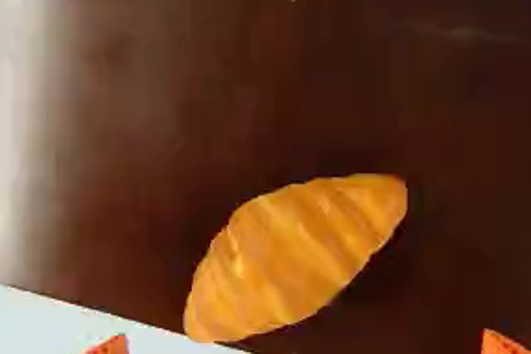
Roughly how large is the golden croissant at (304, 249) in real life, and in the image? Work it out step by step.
Real size: about 11.6 cm
Edges: (192, 287), (400, 218)
Apparent size = sqrt((400 - 192)^2 + (287 - 218)^2) = 219 px
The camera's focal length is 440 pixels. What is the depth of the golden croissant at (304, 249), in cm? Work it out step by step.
Depth = focal length * real size / apparent size = 440 * 11.6 / 219 = 23.3 cm
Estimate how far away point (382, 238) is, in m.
0.229
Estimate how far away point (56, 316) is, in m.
1.098
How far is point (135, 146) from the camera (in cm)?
26.5
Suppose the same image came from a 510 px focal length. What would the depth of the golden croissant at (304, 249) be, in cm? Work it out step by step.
Depth = focal length * real size / apparent size = 510 * 11.6 / 219 = 27.0 cm
